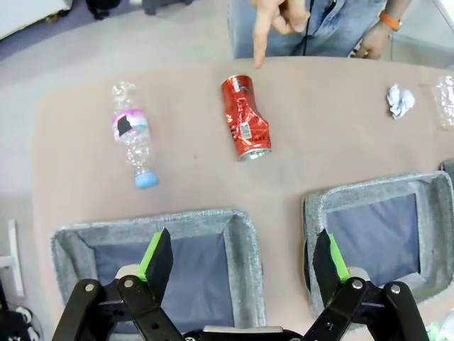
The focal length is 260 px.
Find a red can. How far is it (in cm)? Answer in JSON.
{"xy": [250, 129], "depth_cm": 37.2}
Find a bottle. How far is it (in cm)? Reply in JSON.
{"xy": [131, 131], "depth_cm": 35.2}
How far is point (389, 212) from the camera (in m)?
0.403
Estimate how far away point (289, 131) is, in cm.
42.2
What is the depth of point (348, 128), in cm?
42.9
